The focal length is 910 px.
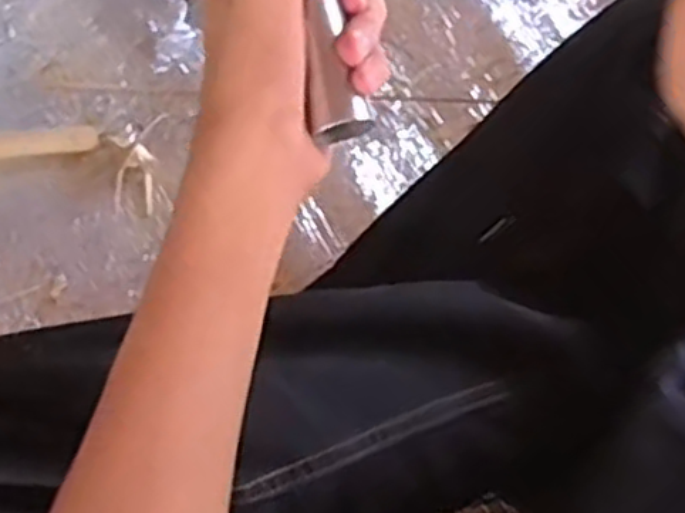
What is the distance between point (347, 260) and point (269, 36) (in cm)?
20.4

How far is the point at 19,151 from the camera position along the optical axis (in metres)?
0.61

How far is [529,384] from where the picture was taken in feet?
1.51

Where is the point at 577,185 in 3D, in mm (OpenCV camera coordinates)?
(122, -37, 478)

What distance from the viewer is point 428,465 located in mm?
462

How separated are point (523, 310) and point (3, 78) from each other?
1.323ft

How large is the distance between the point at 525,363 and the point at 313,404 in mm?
108

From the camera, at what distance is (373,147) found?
2.096 feet

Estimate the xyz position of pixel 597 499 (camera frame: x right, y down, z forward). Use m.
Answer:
(0.106, 0.101, 0.391)

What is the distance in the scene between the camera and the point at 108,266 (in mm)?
600

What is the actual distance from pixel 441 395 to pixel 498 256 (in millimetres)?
87

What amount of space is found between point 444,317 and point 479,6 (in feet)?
0.95

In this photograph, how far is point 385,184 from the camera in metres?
0.64

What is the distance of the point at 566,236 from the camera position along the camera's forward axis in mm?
477

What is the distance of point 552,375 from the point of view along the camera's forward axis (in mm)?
460

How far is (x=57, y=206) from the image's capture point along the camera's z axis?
24.06 inches

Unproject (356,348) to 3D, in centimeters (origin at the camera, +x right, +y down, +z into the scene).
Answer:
(0.6, 4.6, 46.3)
